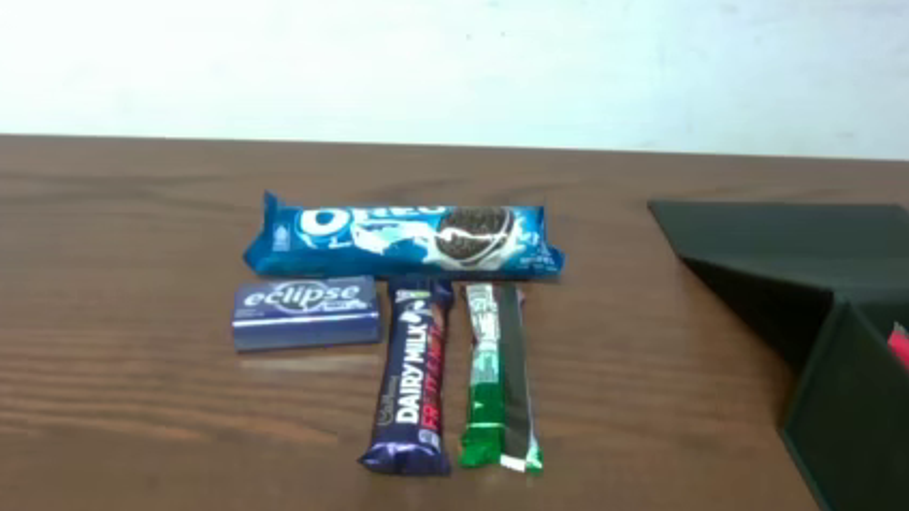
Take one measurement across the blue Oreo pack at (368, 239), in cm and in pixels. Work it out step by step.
True span ≈ 17.6 cm
Endpoints: (259, 234), (553, 248)
Apparent span = √((553 − 259)² + (248 − 234)²) = 294 px
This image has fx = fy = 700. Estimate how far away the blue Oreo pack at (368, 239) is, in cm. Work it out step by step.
Depth = focal length × true span ÷ apparent span = 700 × 17.6 ÷ 294 = 41.9 cm
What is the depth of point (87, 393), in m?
0.353
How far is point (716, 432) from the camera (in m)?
0.344
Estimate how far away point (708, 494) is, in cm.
31.3
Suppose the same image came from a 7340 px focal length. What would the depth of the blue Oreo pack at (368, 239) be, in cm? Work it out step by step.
Depth = focal length × true span ÷ apparent span = 7340 × 17.6 ÷ 294 = 439.4 cm
